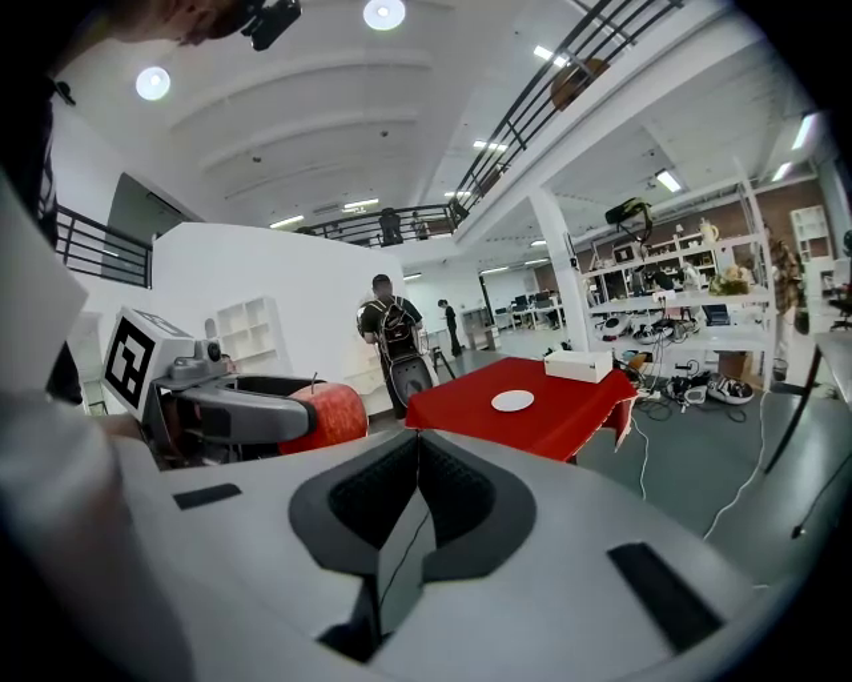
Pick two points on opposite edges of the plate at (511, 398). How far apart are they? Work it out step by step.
True size ≈ 15.6 cm
Edges: (491, 403), (534, 398)
Size in the image = √((534 - 491)² + (403 - 398)²) = 43 px
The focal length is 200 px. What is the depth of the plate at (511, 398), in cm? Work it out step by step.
Depth = focal length · true size / size in the image = 200 · 15.6 / 43 = 72.6 cm
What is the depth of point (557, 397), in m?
0.61
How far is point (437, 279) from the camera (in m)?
5.48
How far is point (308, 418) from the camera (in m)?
0.13
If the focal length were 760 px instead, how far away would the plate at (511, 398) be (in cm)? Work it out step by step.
Depth = focal length · true size / size in the image = 760 · 15.6 / 43 = 275.7 cm
